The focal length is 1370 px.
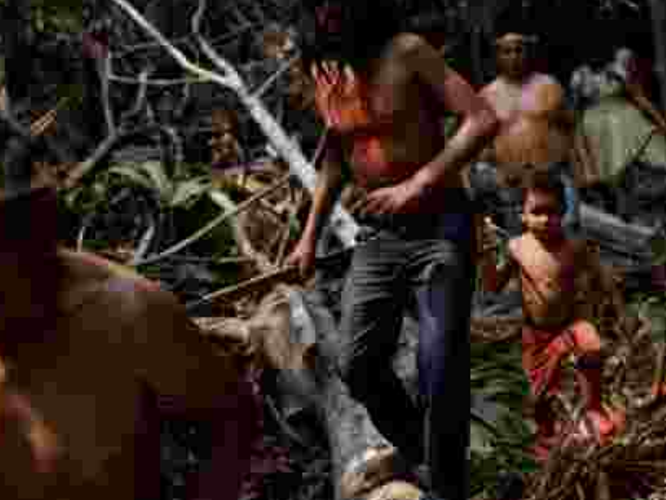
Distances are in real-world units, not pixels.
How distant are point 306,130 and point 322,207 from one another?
4.11 m

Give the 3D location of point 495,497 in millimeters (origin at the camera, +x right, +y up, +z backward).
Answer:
(610, -926, -5152)

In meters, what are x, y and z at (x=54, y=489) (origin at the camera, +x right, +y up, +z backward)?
(-0.41, -0.35, -2.03)

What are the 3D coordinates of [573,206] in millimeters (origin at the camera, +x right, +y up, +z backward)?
(1379, 251, -7812)

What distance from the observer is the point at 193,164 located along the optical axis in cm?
847

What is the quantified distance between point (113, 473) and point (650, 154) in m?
10.3

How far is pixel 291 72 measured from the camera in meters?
8.16

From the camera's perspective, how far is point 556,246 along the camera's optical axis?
499cm

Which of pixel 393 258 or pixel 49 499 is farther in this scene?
pixel 393 258

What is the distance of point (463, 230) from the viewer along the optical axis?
4133mm

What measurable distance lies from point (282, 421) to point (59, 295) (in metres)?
3.87

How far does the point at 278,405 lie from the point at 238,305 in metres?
0.59

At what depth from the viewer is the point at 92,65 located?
8642mm

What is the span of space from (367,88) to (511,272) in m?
1.78

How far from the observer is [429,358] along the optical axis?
13.3 feet

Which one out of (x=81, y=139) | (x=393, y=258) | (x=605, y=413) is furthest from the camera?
(x=81, y=139)

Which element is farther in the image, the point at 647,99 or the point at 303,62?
the point at 647,99

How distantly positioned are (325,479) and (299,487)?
168 millimetres

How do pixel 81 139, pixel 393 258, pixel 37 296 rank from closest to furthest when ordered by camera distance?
pixel 37 296
pixel 393 258
pixel 81 139

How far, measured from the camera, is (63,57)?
899 centimetres

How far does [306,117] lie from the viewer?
8.50 metres

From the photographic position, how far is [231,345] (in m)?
5.90

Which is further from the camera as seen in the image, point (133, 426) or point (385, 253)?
point (385, 253)
